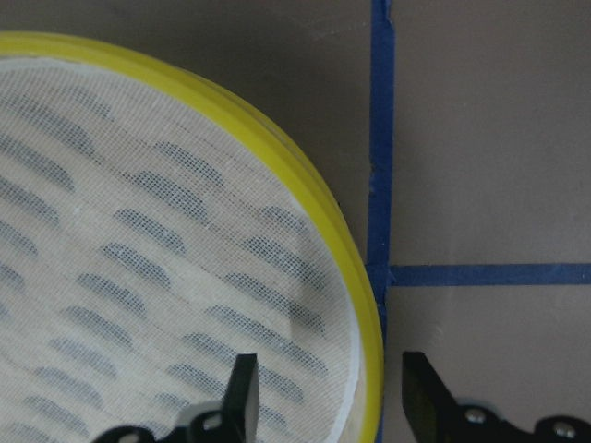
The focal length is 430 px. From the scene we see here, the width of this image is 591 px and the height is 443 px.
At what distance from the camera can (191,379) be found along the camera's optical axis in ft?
0.595

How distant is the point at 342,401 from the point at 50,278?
0.127m

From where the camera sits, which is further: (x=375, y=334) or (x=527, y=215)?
(x=527, y=215)

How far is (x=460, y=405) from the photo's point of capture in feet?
0.378

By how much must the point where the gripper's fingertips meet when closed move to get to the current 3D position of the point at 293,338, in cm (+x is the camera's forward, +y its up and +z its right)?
(1.4, 1.0, -1.3)

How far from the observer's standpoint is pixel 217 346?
177 millimetres

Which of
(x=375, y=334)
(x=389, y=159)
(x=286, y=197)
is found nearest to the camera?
(x=375, y=334)

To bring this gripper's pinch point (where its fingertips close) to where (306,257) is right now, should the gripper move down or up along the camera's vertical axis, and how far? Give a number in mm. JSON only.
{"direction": "up", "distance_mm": 44}

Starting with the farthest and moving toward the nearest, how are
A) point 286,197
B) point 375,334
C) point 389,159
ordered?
1. point 389,159
2. point 286,197
3. point 375,334

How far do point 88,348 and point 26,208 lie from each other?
6.2 centimetres

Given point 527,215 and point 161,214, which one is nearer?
point 161,214

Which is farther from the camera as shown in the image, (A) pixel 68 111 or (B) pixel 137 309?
(B) pixel 137 309

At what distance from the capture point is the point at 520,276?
0.194 metres

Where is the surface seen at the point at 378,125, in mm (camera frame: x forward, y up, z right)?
(181, 40, 34)

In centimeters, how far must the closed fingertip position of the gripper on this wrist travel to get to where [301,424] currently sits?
3.7

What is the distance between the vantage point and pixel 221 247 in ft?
0.545

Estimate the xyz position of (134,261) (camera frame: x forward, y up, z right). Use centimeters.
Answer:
(16.8, -1.6, -6.4)

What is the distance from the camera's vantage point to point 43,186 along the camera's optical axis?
16.1cm

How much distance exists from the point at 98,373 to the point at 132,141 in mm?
100

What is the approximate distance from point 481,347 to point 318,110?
133mm

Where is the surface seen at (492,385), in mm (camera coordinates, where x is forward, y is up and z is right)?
(205, -79, 94)

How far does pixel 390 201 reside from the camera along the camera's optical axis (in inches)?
7.39

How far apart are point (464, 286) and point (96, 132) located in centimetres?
16.5

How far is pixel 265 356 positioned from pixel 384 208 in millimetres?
81

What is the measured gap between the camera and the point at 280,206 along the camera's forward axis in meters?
0.159

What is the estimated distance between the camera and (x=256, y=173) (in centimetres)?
15.5

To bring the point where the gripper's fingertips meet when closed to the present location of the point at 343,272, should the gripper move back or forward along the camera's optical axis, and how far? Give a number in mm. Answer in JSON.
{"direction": "back", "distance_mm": 32}
